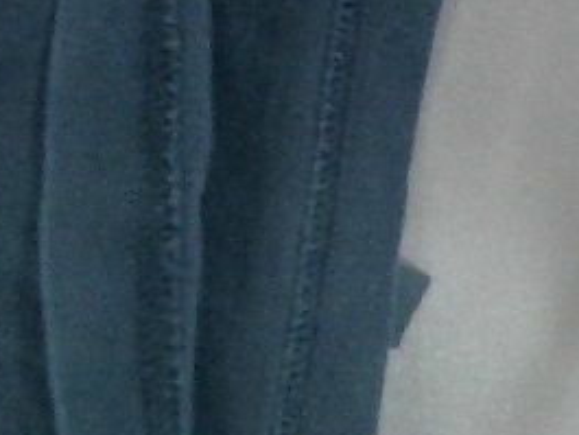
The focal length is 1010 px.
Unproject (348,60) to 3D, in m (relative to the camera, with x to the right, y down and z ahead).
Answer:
(0.011, -0.029, 0.184)

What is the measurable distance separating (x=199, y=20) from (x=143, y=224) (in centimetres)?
3.8

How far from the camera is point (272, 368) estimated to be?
0.191 m

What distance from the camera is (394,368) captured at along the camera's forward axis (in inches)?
8.06

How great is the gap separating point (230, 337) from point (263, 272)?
0.014 metres

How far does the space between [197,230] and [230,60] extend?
0.104 feet

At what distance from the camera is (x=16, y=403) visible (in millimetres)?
196

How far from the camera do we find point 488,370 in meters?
0.205

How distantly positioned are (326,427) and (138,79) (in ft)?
0.239

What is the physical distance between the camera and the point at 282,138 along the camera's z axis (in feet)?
0.608

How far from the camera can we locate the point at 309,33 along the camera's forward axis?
182 mm

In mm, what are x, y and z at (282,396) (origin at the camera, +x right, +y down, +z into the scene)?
(-1, 33, 192)

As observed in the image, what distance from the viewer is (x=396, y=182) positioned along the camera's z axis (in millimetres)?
192

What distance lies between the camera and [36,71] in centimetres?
18.5

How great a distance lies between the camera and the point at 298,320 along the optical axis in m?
0.190

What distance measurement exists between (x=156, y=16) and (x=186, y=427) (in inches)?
2.96

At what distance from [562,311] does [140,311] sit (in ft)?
0.272

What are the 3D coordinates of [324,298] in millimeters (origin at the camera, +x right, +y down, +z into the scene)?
(7, 15, 191)
